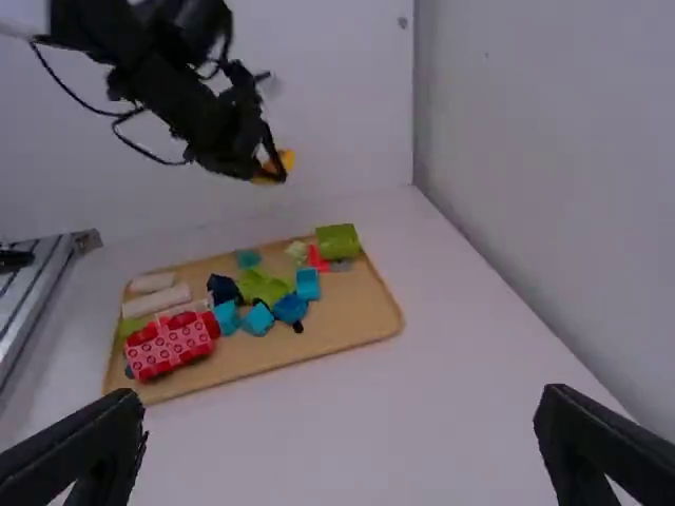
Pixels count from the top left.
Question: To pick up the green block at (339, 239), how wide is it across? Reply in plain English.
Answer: The real-world width of the green block at (339, 239) is close to 0.061m.

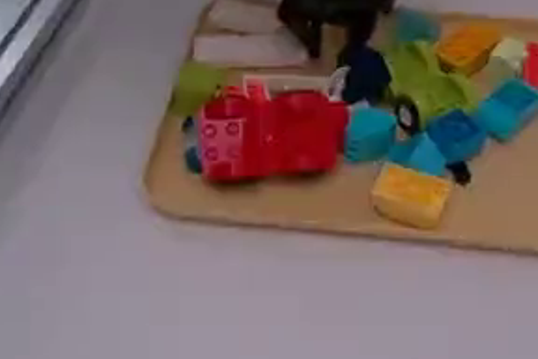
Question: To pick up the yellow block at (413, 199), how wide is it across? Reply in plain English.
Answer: The real-world width of the yellow block at (413, 199) is close to 0.049m.

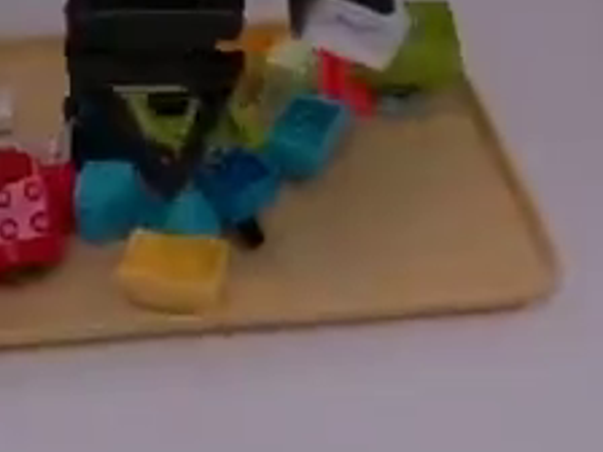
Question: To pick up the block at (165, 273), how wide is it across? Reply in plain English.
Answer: The real-world width of the block at (165, 273) is close to 0.051m.

